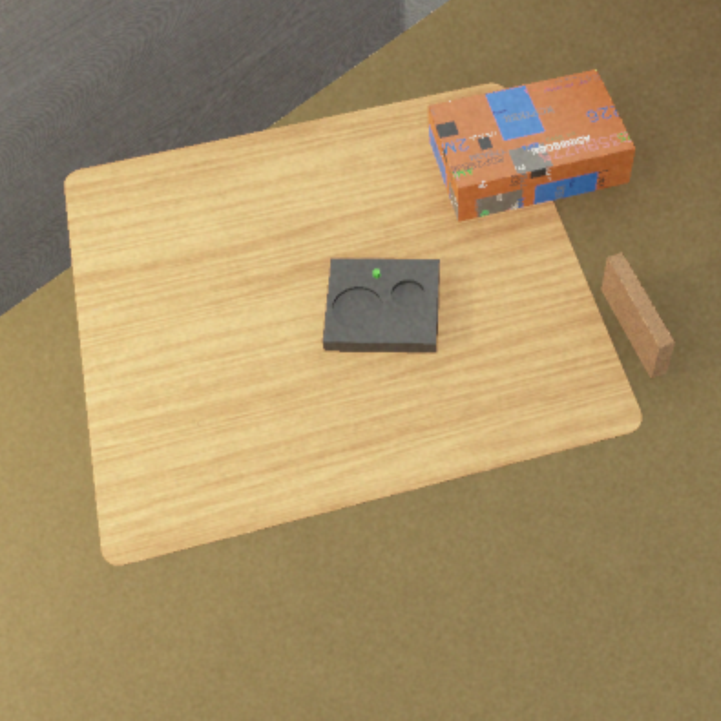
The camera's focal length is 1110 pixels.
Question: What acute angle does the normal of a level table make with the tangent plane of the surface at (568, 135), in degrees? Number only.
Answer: 90

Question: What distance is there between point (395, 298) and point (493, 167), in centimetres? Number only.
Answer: 15.7

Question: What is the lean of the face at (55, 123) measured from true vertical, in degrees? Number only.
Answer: 0

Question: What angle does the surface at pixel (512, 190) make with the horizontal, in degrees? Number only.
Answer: 90

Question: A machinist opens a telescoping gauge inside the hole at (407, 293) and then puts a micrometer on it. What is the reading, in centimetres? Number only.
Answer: 3.1

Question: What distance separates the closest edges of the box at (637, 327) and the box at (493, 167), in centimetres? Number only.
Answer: 11.1

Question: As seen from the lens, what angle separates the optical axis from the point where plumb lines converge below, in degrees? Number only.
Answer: 31

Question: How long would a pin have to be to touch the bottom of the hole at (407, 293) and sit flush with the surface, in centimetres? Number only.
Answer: 0.6

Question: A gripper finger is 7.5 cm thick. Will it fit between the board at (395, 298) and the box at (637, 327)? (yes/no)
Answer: Yes

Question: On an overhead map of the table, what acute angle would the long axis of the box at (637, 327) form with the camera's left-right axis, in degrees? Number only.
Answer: 71

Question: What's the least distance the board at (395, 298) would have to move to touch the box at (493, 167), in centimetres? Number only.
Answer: 5.8

